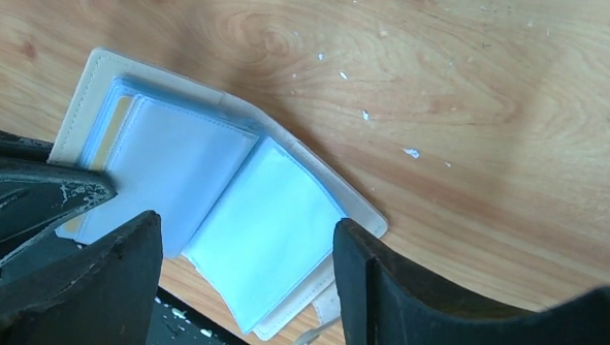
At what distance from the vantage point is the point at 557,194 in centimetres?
17.8

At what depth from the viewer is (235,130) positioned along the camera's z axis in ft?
0.664

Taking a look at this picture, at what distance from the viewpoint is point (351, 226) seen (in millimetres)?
133

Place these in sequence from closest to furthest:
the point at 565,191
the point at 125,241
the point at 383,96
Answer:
the point at 125,241 → the point at 565,191 → the point at 383,96

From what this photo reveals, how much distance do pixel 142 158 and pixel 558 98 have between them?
169 mm

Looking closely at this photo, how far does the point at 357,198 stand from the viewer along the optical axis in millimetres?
210

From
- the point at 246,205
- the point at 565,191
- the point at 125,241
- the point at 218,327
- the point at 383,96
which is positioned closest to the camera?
the point at 125,241

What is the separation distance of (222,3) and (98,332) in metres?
0.182

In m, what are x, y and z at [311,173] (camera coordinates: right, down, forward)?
(0.002, 0.000, 0.206)

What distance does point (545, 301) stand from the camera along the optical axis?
0.186m

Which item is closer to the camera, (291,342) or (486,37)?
(486,37)

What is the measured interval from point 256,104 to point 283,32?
3.8cm

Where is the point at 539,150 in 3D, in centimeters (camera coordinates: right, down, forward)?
(8.9, -0.9, 17.8)

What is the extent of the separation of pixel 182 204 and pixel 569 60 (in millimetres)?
174

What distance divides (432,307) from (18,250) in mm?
190

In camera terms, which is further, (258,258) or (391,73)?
(258,258)

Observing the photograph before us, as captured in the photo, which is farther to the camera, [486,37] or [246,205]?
[246,205]

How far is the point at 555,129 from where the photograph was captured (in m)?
0.174

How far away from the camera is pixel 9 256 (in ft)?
0.617

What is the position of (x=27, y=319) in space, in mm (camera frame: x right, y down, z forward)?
(-42, 22, 63)

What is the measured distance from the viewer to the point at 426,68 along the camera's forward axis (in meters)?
0.190

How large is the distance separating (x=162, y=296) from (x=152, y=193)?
0.344 feet

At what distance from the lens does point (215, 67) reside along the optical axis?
0.234 m
